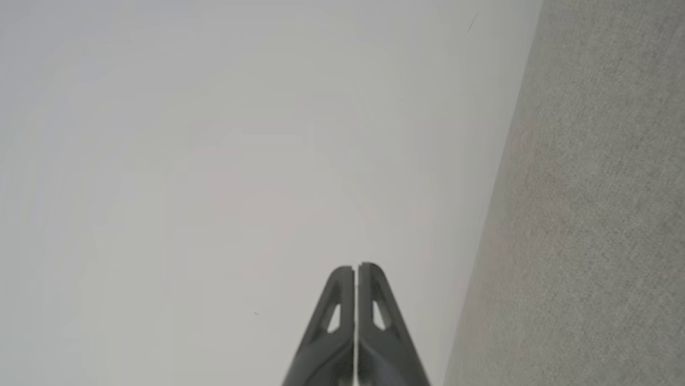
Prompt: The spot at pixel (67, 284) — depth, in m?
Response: 0.600 m.

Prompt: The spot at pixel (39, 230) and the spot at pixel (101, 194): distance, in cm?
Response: 11.0 cm.

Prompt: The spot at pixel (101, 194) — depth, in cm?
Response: 55.2 cm.

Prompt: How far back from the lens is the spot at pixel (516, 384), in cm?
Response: 30.8 cm.

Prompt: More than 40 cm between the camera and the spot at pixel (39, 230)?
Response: Yes.

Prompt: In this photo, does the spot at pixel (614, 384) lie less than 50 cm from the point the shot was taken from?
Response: Yes.

